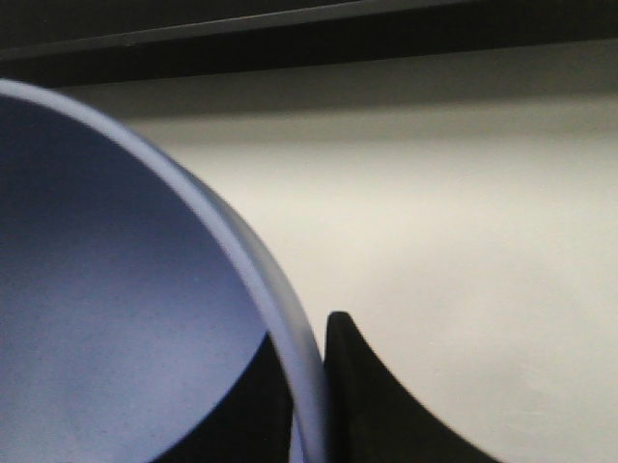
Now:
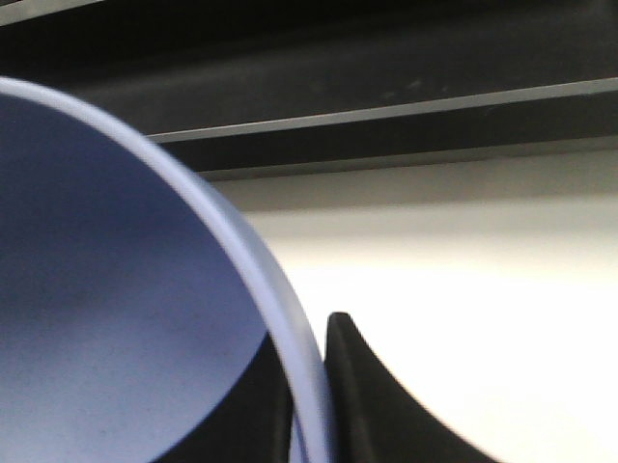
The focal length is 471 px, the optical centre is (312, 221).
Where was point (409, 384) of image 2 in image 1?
[437, 289]
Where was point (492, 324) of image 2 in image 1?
[530, 231]
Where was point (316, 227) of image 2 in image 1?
[337, 127]
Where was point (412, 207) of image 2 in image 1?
[449, 103]
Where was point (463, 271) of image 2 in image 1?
[502, 175]
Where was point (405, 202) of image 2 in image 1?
[440, 97]
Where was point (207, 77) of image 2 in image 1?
out of view
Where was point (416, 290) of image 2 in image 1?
[449, 196]
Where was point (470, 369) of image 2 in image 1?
[502, 276]
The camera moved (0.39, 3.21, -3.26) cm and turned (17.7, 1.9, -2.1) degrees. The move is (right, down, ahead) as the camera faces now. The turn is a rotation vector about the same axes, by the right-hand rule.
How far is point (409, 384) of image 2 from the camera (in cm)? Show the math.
In image 1: (437, 289)
Lens distortion: small
Corrected for the turn = (437, 289) rotated by (-17.7, -1.9, 2.1) degrees = (426, 453)
Disparity in y = 453 − 384 = 69 px
Pixels from centre = 453 − 221 = 232 px
Depth = (focal length × move down − pixels from centre × move ahead) / disparity = (471 × 3.21 − 232 × (-3.26)) / 69 = (1511.91 − (-756.32)) / 69 = 2268.23 / 69 = 32.9 cm
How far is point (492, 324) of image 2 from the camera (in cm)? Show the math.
In image 1: (530, 231)
Lens distortion: small
Corrected for the turn = (530, 231) rotated by (-17.7, -1.9, 2.1) degrees = (520, 389)
Disparity in y = 389 − 324 = 65 px
Pixels from centre = 389 − 221 = 168 px
Depth = (focal length × move down − pixels from centre × move ahead) / disparity = (471 × 3.21 − 168 × (-3.26)) / 65 = (1511.91 − (-547.68)) / 65 = 2059.59 / 65 = 31.7 cm
